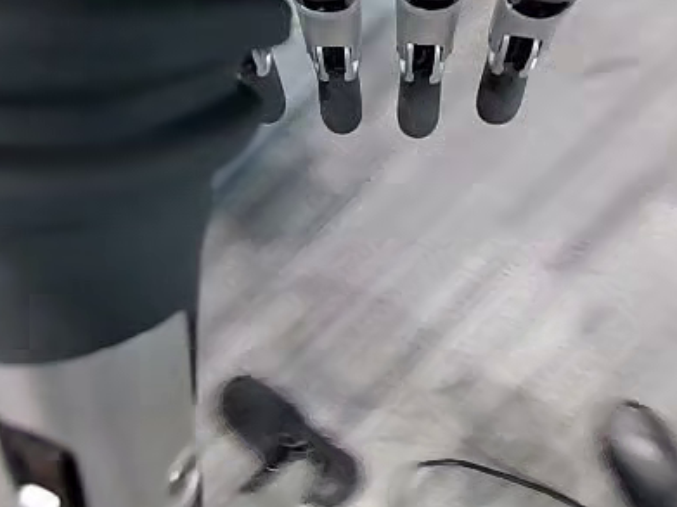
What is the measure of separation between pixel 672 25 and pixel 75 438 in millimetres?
618

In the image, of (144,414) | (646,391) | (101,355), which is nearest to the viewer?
(101,355)

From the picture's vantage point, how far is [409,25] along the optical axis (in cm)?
15.1

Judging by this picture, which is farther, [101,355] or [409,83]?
[409,83]

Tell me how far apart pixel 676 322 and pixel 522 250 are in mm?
160

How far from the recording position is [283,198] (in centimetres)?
59.3

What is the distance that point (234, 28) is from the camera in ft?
0.200

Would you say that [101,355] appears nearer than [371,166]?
Yes

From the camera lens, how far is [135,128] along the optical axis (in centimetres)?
5.8

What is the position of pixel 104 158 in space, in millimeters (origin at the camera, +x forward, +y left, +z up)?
(58, 24, 10)

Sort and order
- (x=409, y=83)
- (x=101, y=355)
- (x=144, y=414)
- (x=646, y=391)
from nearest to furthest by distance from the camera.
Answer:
1. (x=101, y=355)
2. (x=144, y=414)
3. (x=409, y=83)
4. (x=646, y=391)

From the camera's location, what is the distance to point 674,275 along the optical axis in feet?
1.638

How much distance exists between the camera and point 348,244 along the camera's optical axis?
572 mm

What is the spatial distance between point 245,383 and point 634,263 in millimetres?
414

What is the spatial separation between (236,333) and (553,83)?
0.422 metres

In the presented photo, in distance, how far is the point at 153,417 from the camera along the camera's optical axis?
0.360ft

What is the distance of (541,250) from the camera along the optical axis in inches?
20.82

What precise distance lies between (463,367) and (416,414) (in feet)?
0.219

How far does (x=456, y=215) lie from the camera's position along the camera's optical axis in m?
0.550

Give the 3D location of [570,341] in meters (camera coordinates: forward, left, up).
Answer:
(0.518, -0.229, -0.087)

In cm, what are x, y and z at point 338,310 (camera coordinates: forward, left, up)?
(57.0, -0.1, -6.0)

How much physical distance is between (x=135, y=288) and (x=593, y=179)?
1.755 ft

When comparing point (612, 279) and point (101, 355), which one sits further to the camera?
point (612, 279)
